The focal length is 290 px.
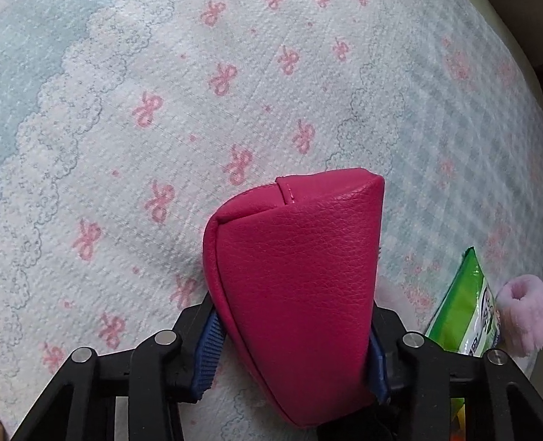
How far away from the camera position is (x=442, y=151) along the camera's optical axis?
15.9 cm

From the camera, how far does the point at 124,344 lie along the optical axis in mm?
100

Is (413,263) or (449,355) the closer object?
(449,355)

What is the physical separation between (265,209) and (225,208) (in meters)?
0.01

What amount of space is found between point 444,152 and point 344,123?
7.8 centimetres

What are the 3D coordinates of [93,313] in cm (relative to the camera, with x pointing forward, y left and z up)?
(9.6, 7.0, -3.7)

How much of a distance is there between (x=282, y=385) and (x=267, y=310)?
0.03 metres

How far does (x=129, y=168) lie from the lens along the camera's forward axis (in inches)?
4.01

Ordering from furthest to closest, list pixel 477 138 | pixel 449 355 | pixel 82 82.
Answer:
pixel 477 138, pixel 82 82, pixel 449 355

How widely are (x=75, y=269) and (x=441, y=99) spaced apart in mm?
224

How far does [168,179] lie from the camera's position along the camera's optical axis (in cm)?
10.7

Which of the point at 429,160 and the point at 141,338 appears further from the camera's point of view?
the point at 429,160

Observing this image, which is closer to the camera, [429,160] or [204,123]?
[204,123]

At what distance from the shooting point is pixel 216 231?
87 mm

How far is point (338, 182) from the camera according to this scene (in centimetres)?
8.0

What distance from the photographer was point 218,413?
111 millimetres

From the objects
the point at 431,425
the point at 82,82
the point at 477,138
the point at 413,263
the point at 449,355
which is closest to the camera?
the point at 431,425

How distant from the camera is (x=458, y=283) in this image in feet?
0.49

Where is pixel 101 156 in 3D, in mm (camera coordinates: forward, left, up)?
(98, 66, 24)

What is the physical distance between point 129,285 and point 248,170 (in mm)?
66

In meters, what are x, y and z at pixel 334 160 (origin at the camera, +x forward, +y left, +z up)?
(0.131, -0.029, 0.027)

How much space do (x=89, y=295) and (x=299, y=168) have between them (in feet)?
0.34

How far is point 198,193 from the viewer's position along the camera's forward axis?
0.364ft
